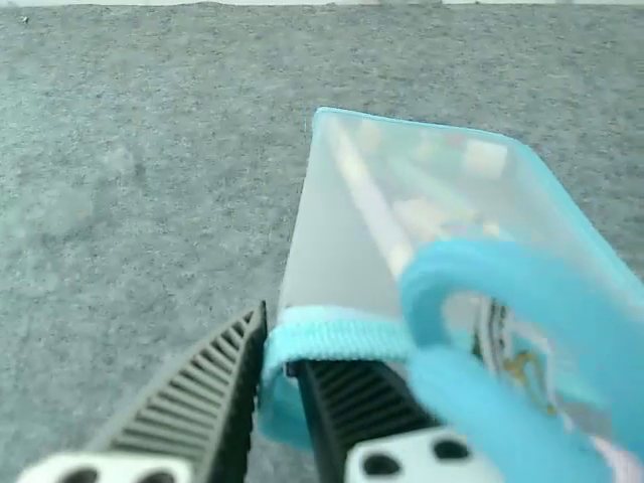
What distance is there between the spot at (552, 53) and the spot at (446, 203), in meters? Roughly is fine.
That's roughly 0.16 meters.
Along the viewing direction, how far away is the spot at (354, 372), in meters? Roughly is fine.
Roughly 0.10 meters from the viewpoint.
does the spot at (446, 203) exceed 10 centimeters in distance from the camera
Yes
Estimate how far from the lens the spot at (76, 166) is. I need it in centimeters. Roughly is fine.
Somewhere near 25 centimeters.
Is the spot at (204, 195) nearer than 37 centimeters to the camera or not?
Yes
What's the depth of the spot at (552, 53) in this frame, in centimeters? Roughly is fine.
I'd say 29 centimeters.
